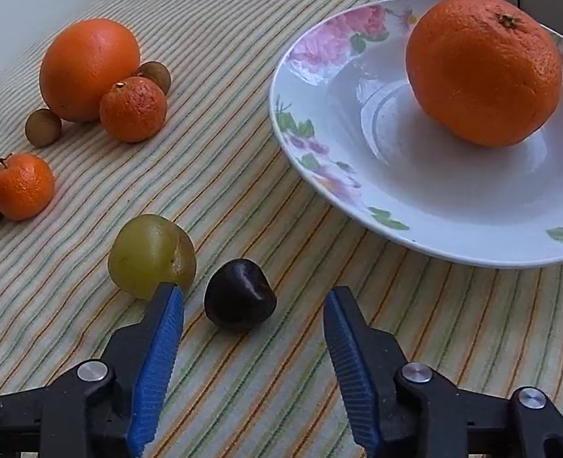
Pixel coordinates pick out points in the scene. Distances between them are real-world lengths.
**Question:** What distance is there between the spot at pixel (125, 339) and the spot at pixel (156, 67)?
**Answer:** roughly 19.6 cm

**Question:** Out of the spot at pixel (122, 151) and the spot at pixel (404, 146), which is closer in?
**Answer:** the spot at pixel (404, 146)

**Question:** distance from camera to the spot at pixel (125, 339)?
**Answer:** roughly 8.7 cm

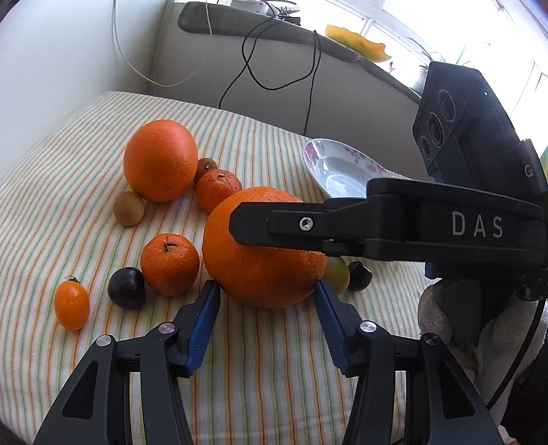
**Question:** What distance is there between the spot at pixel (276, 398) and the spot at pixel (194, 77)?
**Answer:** roughly 58.0 cm

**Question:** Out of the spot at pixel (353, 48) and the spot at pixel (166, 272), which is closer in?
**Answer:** the spot at pixel (166, 272)

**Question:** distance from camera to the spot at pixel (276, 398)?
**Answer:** roughly 10.2 cm

